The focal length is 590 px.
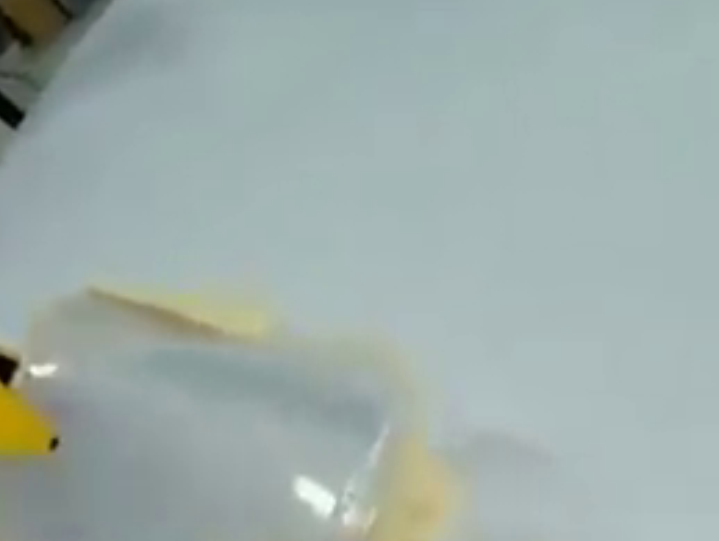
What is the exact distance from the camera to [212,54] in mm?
460

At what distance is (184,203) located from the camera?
0.349 metres

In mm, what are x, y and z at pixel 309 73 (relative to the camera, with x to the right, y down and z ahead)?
(-30, -127, 362)

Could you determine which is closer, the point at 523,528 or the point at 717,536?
the point at 717,536

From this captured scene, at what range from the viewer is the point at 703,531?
138 millimetres

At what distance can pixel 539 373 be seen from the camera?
0.191 metres

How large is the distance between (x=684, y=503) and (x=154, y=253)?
0.302 metres

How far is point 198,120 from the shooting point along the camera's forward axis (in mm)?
402

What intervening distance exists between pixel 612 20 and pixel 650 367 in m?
0.186

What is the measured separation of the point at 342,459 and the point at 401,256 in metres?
0.088

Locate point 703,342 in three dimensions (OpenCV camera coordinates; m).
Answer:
(0.113, 0.021, 0.168)

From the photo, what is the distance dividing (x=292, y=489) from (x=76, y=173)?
0.388 metres

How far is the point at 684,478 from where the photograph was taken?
0.149 metres

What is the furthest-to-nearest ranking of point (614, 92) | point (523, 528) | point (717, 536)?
point (614, 92), point (523, 528), point (717, 536)

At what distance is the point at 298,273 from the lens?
27.0 cm

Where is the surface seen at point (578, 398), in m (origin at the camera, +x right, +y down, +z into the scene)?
(0.072, 0.040, 0.180)

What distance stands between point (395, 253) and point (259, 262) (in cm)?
7.4

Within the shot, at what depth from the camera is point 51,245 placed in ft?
1.380

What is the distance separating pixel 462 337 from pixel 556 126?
0.346 ft

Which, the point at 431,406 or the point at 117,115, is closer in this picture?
the point at 431,406

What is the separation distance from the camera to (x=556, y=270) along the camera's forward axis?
20.9 cm

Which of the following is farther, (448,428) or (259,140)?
(259,140)

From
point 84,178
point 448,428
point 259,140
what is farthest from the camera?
point 84,178
